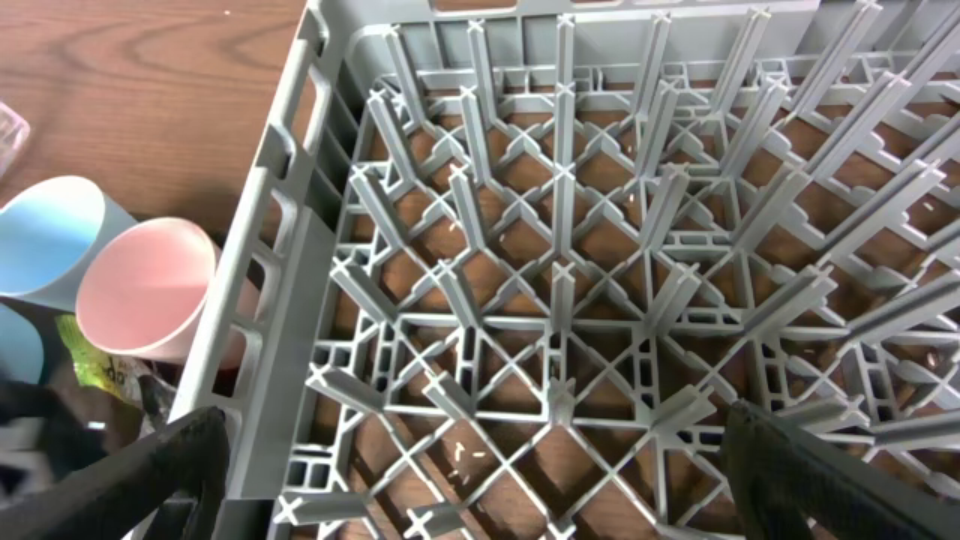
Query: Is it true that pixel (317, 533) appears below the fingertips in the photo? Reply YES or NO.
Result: YES
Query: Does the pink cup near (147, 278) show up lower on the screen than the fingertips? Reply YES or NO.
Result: NO
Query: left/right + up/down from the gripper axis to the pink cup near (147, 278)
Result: left 6.9in and down 1.6in
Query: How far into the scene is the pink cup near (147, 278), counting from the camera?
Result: 10.0in
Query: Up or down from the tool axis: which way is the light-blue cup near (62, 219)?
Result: down
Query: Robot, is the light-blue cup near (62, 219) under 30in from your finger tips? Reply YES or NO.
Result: YES
